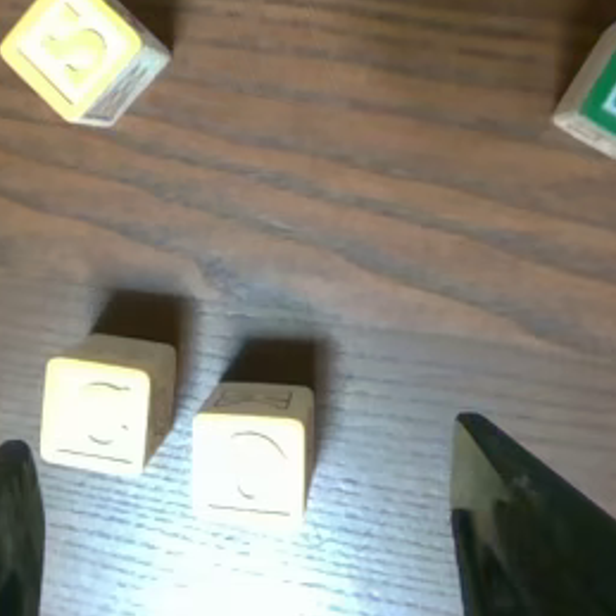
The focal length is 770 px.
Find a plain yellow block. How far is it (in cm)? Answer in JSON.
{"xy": [105, 410], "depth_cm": 21.0}
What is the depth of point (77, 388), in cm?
21.1
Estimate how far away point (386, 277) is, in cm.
22.3
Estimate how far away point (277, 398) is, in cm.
21.5
